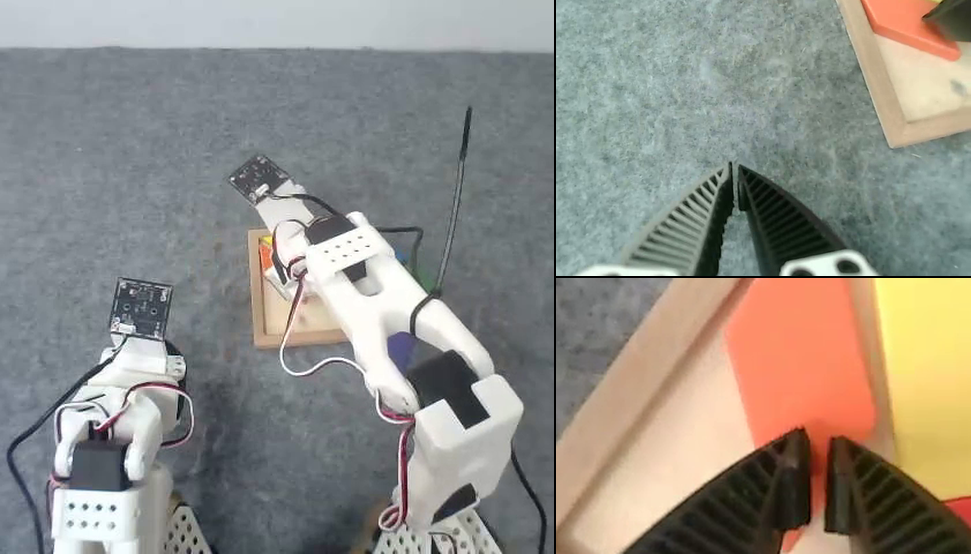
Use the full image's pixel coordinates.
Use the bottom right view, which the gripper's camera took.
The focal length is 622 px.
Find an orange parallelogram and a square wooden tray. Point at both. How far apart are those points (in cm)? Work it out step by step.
Orange parallelogram: at (800, 352), depth ~ 13.1 cm
Square wooden tray: at (672, 346), depth ~ 13.0 cm
Gap in the image plane ~ 2.7 cm
Depth gap = 13.1 - 13.0 = 0.1 cm
Total distance = sqrt(gap in the image plane**2 + depth gap**2) = sqrt(2.7**2 + 0.1**2) = 2.7 cm
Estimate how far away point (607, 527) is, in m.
0.138
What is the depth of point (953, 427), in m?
0.134
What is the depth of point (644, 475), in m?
0.137
